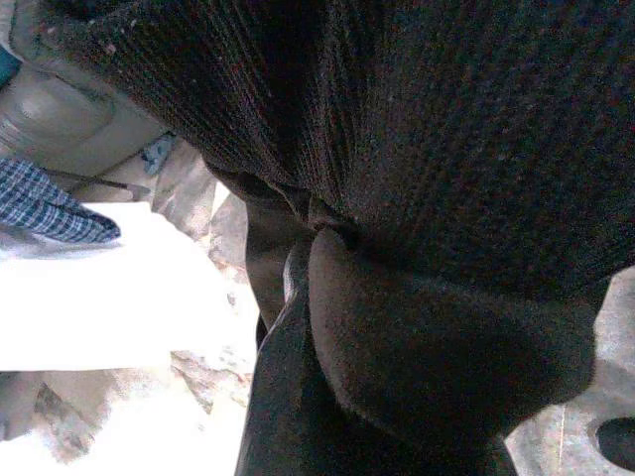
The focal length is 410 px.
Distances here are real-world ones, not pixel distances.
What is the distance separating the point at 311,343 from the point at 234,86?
37 millimetres

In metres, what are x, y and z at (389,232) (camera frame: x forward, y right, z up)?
(0.053, 0.009, 0.001)

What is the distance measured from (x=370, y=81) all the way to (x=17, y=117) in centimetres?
127.4

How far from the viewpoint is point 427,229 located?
5.1cm

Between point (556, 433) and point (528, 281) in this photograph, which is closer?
point (528, 281)

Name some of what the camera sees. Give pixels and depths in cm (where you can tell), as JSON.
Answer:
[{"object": "black garment", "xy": [417, 178]}, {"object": "blue-checked cloth", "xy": [50, 203], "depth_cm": 65.6}, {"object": "white cloth", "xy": [110, 288]}]

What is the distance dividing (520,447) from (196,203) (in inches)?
36.95

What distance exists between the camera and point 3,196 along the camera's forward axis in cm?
60.1

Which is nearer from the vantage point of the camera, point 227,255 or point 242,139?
point 242,139

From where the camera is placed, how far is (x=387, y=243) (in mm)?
54

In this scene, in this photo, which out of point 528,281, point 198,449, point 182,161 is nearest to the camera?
point 528,281

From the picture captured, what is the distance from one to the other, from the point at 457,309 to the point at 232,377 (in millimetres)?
943

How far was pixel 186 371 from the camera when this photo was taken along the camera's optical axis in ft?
3.283

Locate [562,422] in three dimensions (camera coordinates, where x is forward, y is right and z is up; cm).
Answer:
(58.6, 35.5, -27.2)

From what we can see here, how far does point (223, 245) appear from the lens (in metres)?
1.037

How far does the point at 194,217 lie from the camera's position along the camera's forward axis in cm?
112.9

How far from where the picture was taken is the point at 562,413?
58.9 centimetres

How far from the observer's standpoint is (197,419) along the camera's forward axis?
3.094ft
